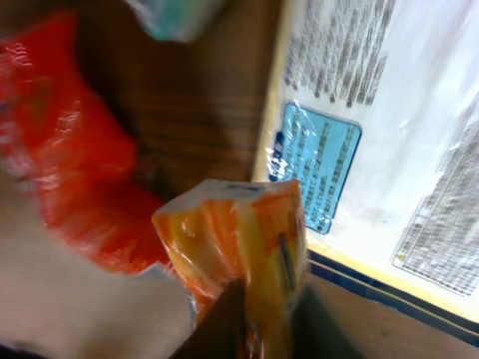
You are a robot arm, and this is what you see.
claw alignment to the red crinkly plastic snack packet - Left by 106mm; up by 17mm
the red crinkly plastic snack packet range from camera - 168mm
